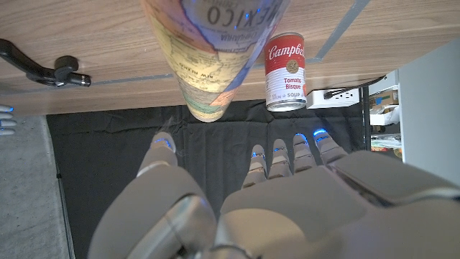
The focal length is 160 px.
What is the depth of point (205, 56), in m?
0.105
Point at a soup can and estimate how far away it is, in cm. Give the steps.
Position in the image: (284, 57)
Endpoints: (265, 72), (304, 71)
Size in pixels = sqrt((304 - 265)**2 + (72 - 71)**2) = 39 px
True size ~ 6.0 cm
Depth = focal length * true size / size in pixels = 160 * 6.0 / 39 = 24.6 cm
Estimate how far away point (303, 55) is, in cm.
25.5
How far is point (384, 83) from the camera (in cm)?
118.8
